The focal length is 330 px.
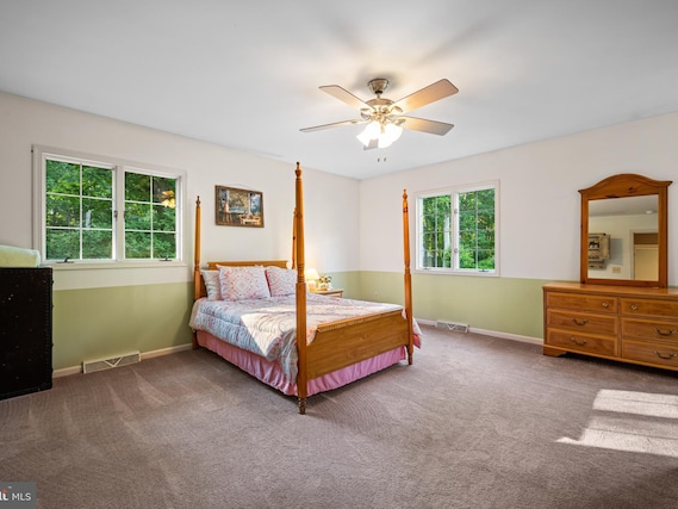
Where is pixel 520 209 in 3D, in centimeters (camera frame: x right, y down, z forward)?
(239, -60, 440)

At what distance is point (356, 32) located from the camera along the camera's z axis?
209 centimetres

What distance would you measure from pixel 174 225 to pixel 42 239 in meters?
1.23

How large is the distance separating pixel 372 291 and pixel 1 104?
5237mm

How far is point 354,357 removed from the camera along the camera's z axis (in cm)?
291

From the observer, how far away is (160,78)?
2.63 m

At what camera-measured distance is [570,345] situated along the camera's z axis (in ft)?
11.8

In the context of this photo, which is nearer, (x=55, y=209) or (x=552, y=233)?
(x=55, y=209)

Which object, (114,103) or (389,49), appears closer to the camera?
(389,49)

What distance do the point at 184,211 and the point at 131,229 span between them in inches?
23.3

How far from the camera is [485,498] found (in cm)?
161

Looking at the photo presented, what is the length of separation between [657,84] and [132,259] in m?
5.24

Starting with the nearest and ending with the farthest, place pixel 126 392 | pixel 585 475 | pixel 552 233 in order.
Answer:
pixel 585 475 < pixel 126 392 < pixel 552 233

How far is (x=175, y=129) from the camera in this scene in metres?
3.73

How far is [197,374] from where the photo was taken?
3.20 metres

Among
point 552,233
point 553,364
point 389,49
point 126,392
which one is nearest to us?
point 389,49

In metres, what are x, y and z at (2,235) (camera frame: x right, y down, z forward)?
(-2.96, -0.17, 2.87)

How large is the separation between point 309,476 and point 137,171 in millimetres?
3547

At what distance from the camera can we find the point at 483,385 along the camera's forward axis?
296cm

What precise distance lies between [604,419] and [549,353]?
4.78ft

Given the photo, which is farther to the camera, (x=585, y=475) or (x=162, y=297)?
(x=162, y=297)

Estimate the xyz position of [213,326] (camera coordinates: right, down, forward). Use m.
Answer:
(-1.31, 0.75, 3.44)

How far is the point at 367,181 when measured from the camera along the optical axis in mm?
6200
